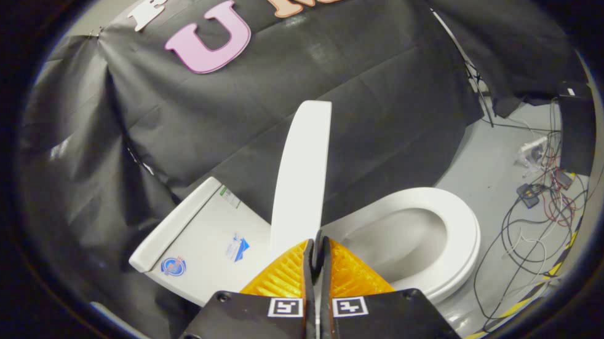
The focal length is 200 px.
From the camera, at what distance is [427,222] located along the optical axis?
0.318 meters

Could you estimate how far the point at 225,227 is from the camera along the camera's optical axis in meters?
0.379

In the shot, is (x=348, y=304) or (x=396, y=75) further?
(x=396, y=75)

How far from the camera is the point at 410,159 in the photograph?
70.6 cm

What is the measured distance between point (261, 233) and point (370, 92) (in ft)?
1.981

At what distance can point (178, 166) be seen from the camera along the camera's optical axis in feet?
2.060

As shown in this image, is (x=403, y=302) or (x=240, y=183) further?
(x=240, y=183)

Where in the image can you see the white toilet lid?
[303,175]

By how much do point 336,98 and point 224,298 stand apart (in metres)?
0.662

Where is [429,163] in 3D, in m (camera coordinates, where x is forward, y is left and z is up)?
(0.723, -0.531, 0.029)

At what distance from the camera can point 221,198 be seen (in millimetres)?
429

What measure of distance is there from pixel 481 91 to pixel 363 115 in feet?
2.954

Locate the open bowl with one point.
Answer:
(395,240)

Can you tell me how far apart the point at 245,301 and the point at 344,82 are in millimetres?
690

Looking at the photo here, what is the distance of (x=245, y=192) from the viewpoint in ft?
2.243

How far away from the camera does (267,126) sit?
63.4 centimetres

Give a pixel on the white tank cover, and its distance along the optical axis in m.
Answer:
(211, 237), 0.332 m

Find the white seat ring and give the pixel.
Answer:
[463,237]

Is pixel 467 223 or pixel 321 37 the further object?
pixel 321 37

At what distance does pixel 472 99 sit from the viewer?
70.9 cm

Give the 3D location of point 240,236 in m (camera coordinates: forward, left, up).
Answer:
(0.394, 0.132, -0.162)
